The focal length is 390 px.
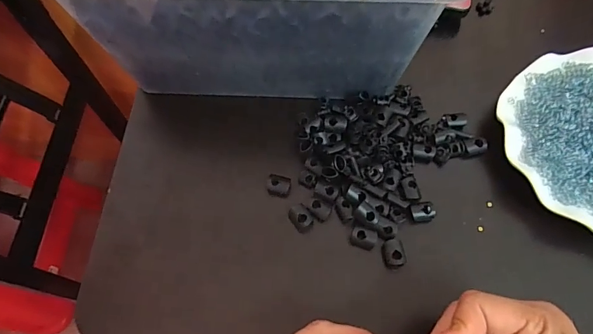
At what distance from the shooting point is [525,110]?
0.341m

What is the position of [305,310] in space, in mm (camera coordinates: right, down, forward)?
(7, 108, 294)

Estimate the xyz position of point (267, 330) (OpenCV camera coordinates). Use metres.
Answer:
(-0.021, 0.119, 0.284)

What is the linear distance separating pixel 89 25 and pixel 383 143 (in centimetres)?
25.2

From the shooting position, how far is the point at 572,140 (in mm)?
318

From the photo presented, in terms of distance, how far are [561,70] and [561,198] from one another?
0.417 feet

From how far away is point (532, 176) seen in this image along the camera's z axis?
31.5 cm

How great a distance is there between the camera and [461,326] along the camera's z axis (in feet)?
0.731

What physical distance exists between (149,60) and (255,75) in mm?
90

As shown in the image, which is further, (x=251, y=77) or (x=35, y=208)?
(x=35, y=208)

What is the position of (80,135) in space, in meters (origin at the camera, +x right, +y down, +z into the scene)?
(-0.360, -0.053, 0.651)

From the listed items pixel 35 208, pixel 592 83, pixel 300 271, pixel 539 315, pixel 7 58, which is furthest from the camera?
pixel 7 58

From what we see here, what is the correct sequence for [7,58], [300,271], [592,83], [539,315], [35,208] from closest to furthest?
[539,315] < [300,271] < [592,83] < [35,208] < [7,58]

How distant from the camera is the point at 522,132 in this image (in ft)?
1.096

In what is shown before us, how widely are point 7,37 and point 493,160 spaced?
77.9 centimetres

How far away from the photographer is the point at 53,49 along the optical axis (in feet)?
1.948

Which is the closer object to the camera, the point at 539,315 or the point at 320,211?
the point at 539,315

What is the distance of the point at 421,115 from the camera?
1.177 ft

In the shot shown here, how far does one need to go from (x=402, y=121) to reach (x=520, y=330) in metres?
0.193

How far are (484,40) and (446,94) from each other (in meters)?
0.089

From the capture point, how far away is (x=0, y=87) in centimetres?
55.0

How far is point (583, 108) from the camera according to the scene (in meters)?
0.326

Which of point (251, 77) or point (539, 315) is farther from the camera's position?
point (251, 77)
